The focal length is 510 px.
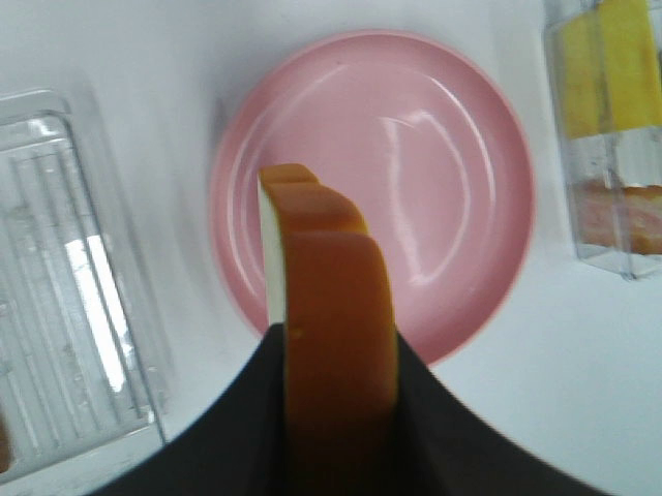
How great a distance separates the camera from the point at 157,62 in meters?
0.29

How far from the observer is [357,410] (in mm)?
80

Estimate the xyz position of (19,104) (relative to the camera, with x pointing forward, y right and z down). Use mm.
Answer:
(271, -163, -63)

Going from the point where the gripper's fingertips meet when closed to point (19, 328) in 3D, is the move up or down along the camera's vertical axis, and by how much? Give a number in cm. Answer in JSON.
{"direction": "down", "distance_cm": 2.4}

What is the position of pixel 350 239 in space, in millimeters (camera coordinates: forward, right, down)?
(93, 4, 3)

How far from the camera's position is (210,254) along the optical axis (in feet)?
1.00

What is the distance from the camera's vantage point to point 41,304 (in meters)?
0.28

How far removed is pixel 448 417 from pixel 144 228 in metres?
0.25

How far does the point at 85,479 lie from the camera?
0.29 metres

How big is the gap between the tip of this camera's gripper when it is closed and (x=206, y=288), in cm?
19.9

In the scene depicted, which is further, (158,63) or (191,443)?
(158,63)

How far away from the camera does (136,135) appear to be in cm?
28.8

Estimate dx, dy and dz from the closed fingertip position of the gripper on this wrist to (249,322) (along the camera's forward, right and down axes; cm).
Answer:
(17.0, -4.5, 2.4)

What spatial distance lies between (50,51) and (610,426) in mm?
468

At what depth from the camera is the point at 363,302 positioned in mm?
84

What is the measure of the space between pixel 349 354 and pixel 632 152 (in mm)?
341

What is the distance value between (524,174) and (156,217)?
22.8 centimetres

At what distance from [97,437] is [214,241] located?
0.431 feet

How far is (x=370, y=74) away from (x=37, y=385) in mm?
261

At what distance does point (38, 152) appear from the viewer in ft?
0.90

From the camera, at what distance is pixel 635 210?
0.32 meters

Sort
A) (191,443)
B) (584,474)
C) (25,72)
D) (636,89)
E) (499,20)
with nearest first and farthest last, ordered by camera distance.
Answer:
1. (191,443)
2. (25,72)
3. (636,89)
4. (499,20)
5. (584,474)

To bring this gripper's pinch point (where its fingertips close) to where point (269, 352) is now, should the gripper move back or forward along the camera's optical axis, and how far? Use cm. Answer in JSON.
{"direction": "back", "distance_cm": 2.1}

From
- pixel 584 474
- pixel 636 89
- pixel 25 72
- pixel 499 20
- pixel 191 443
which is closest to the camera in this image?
pixel 191 443

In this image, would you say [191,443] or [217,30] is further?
[217,30]

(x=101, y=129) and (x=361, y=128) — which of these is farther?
(x=361, y=128)

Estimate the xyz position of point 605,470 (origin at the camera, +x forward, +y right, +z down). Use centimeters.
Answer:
(41.0, 22.0, 19.6)
